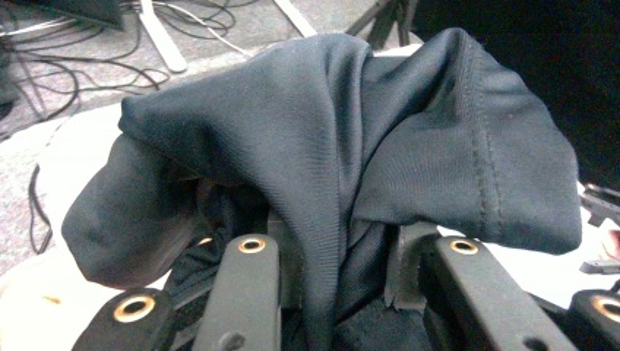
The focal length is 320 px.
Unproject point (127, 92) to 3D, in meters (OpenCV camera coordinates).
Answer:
(-0.762, -0.347, 1.320)

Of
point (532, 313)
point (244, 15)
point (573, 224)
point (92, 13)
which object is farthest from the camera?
point (244, 15)

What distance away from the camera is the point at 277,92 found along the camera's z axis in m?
0.089

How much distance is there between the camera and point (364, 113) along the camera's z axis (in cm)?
9.5

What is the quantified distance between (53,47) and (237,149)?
1.740 meters

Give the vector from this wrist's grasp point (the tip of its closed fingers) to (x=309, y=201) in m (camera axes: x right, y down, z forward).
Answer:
(-0.010, -0.001, -0.028)

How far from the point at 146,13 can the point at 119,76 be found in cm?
37.7

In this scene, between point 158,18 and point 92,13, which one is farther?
point 158,18

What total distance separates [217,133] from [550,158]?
3.55 inches

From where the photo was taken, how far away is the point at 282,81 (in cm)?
9.0

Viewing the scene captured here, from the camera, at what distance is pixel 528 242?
8.0cm

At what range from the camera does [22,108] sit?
3.860 ft

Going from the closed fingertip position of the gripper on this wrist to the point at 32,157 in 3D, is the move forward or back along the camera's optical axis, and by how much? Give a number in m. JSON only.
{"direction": "forward", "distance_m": 0.984}

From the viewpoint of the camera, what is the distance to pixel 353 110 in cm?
9.2

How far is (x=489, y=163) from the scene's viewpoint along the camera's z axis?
0.083 m

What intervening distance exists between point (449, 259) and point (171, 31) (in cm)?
179.4

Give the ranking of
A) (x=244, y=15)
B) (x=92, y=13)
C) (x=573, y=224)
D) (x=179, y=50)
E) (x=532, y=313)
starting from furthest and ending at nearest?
(x=244, y=15)
(x=179, y=50)
(x=92, y=13)
(x=573, y=224)
(x=532, y=313)

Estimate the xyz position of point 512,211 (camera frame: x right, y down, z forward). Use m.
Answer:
(0.050, 0.009, 0.078)

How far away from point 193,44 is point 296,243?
1693 mm

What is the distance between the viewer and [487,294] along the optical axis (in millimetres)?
60

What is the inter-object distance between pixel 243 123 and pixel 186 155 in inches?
0.85

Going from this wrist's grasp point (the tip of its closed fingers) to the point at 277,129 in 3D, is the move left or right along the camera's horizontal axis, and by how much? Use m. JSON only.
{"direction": "left", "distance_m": 0.019}

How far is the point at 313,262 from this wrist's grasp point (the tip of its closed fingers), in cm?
3.5

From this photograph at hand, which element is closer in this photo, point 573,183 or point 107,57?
point 573,183

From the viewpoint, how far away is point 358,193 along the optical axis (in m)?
0.091

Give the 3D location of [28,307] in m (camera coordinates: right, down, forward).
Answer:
(-0.260, 0.122, 0.291)

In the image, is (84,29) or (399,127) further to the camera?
(84,29)
